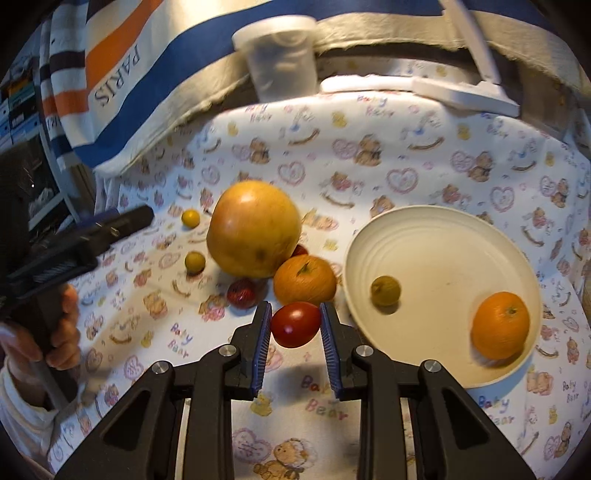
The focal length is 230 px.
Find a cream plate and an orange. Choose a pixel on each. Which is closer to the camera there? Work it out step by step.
Cream plate: at (448, 259), depth ≈ 18.5 cm
Orange: at (306, 277), depth ≈ 16.3 cm
Depths: 16.3 < 18.5
Closer: orange
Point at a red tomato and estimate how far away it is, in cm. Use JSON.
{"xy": [296, 322], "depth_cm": 11.3}
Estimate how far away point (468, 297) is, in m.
0.152
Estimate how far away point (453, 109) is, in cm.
14.8
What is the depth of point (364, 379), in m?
0.067
